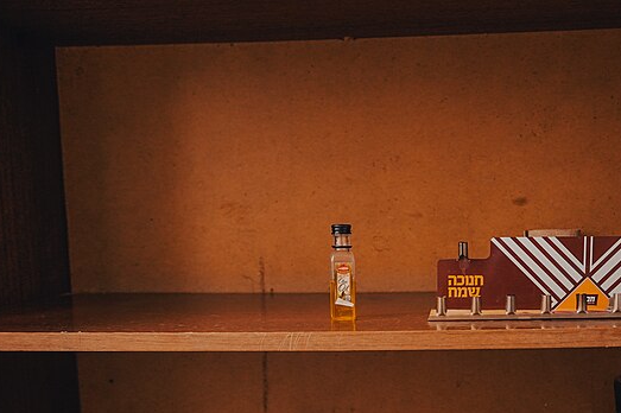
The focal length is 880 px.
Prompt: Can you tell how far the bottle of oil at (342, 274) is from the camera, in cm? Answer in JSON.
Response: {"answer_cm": 97.4}

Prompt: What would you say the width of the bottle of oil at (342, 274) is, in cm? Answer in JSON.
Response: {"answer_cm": 2.8}

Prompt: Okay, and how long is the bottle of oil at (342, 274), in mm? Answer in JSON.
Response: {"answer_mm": 105}

